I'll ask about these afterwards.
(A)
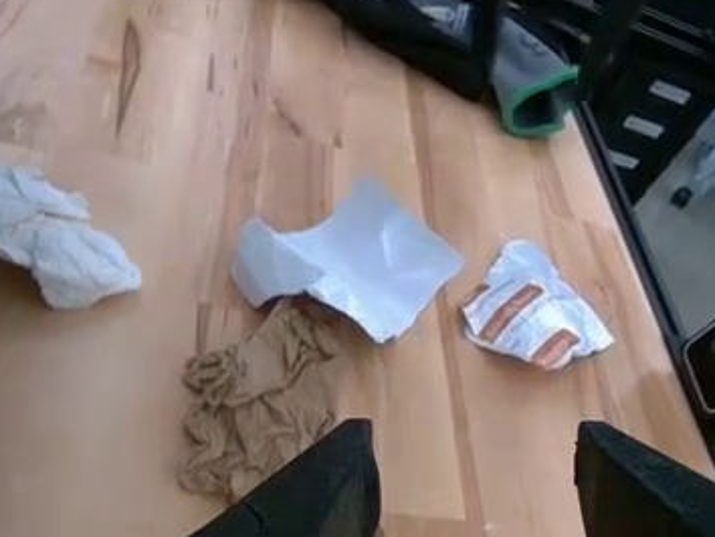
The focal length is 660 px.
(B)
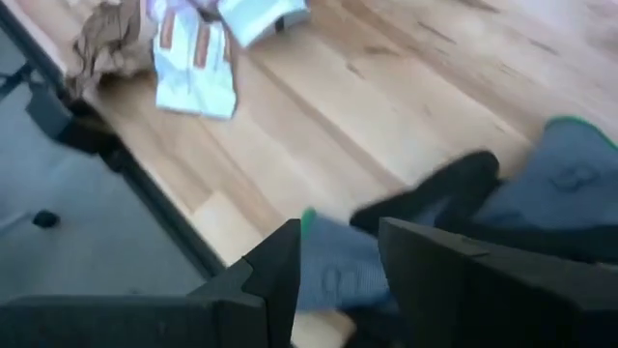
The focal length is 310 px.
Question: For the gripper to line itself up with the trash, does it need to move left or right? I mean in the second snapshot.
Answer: Left

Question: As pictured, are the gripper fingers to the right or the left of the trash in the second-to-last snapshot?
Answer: Left

